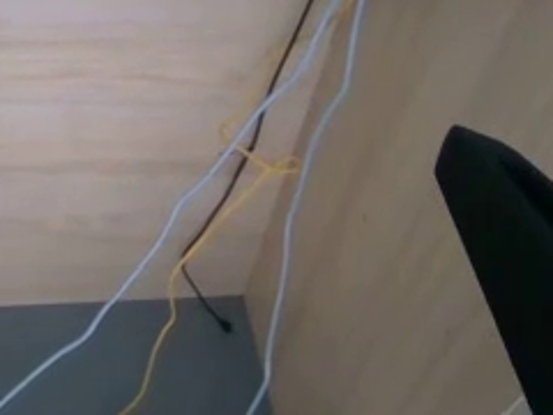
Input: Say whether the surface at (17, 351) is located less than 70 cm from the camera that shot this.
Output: No.
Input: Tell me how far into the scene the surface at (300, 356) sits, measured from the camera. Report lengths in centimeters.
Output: 106.2 cm.
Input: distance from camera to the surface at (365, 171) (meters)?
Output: 0.883 m.
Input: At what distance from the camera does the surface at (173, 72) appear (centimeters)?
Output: 91.0 cm.
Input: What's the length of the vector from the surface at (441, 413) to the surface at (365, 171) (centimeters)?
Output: 25.8 cm.
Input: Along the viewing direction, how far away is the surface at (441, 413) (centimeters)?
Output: 77.4 cm.
